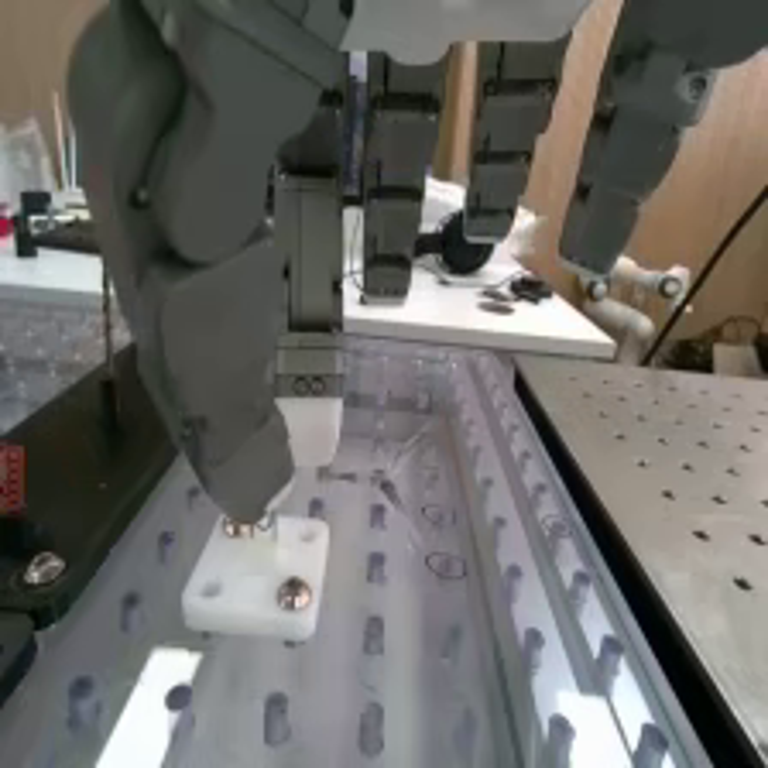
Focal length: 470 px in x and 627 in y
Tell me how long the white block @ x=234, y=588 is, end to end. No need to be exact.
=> 4 centimeters
